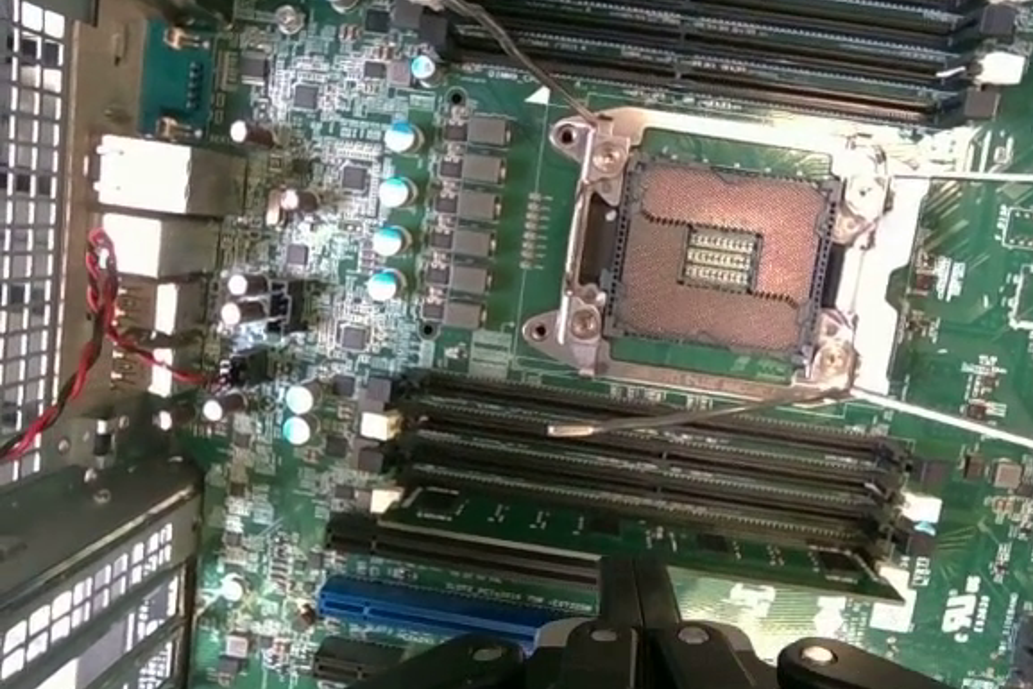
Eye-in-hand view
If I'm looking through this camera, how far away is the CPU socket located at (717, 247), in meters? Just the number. 0.200
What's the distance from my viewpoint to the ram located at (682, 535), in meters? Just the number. 0.199
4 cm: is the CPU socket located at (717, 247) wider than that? yes
